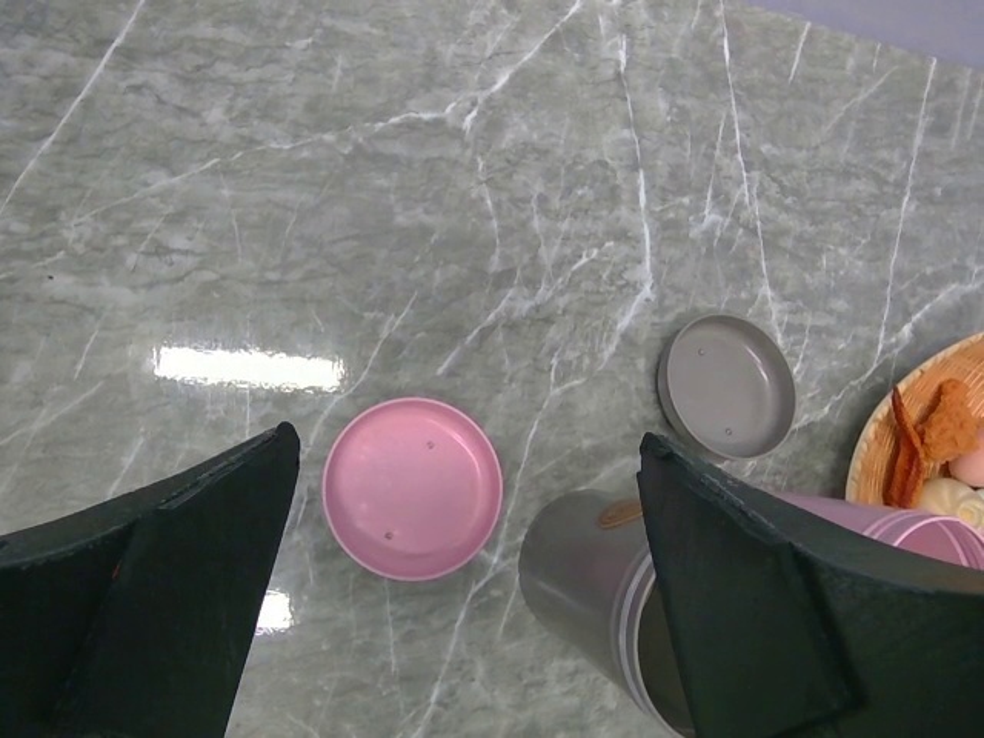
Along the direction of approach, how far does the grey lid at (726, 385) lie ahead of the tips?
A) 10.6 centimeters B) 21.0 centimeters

B) 21.0 centimeters

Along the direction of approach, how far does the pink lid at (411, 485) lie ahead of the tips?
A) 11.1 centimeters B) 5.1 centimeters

A) 11.1 centimeters

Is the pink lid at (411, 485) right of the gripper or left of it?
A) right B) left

B) left

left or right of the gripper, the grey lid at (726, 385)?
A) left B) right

B) right

